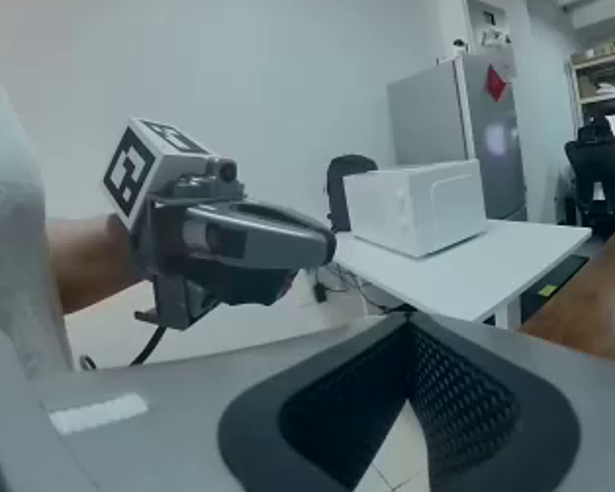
<question>How far do you reckon pixel (357,220) is from pixel (253,338) (meters)?</question>
<answer>Approximately 0.88 m</answer>
<question>So how far away from us is pixel (563,296) in this picture (meters)?</question>
<answer>Approximately 0.46 m</answer>
<question>how far is pixel (300,128) from pixel (606,26) in real life
(Unit: meters)</question>
<answer>Approximately 4.09 m</answer>
